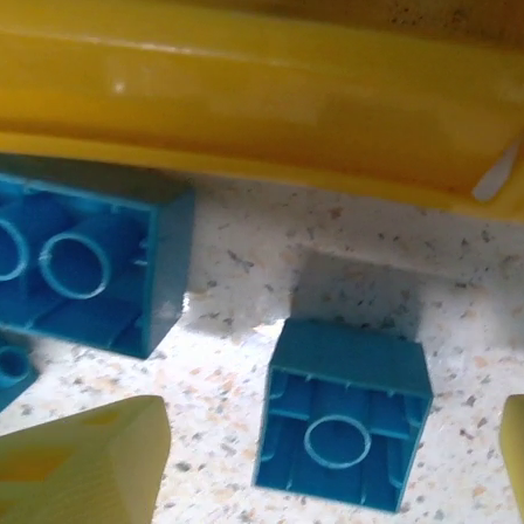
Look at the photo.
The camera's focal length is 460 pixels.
In a list sorted by decreasing x-coordinate, would an object exactly at the image centre come before or after the blue lego at pixel x=350, y=390?
Answer: After
As a diptych made by cutting this image in two, which panel omits the blue lego at pixel x=350, y=390, right or left?
Answer: Left
